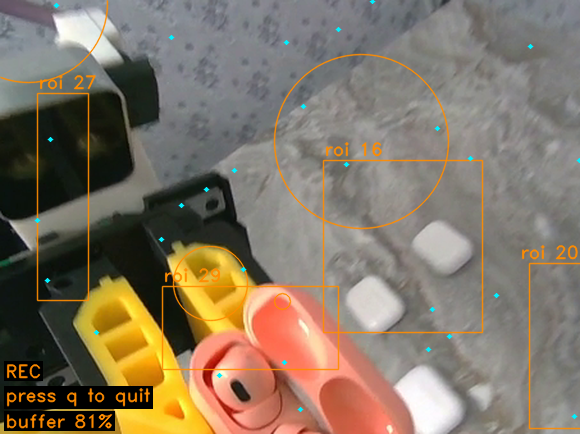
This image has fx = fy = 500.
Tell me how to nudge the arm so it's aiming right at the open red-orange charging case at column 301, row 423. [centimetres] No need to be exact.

2 cm to the left / 3 cm down

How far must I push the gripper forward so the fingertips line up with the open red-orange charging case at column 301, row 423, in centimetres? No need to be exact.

3 cm

